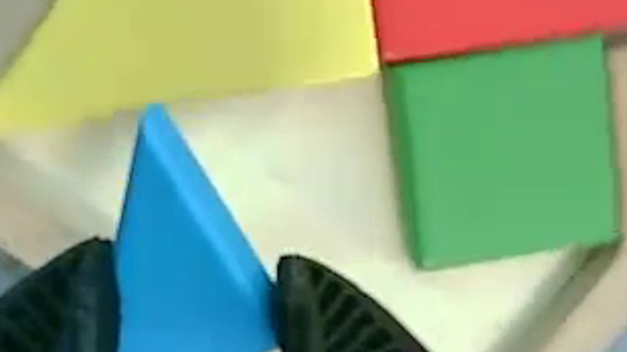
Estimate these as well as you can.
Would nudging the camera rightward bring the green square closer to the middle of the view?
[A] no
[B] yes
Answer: [B] yes
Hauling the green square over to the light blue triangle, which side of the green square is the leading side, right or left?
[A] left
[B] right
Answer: [A] left
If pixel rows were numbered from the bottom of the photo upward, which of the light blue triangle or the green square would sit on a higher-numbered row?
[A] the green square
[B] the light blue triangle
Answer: [A] the green square
